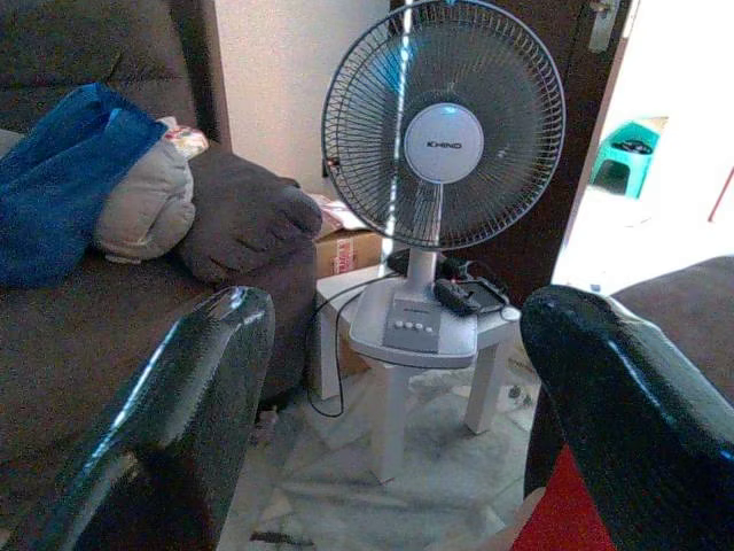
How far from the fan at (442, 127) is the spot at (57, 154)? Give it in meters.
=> A string stretched from the spot at (57, 154) to the fan at (442, 127) would measure 0.652 metres.
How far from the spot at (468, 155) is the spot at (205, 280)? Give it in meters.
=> A string stretched from the spot at (205, 280) to the spot at (468, 155) would measure 0.519 metres.
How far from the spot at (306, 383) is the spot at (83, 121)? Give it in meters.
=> A string stretched from the spot at (83, 121) to the spot at (306, 383) would measure 0.757 metres.
